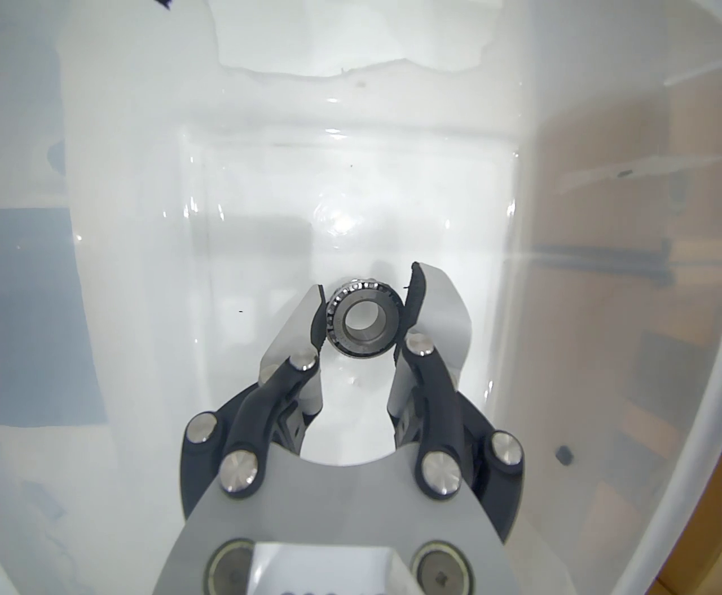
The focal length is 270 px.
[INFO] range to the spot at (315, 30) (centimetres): 11.8
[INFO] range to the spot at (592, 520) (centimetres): 10.4
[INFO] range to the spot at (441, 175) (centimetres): 13.9
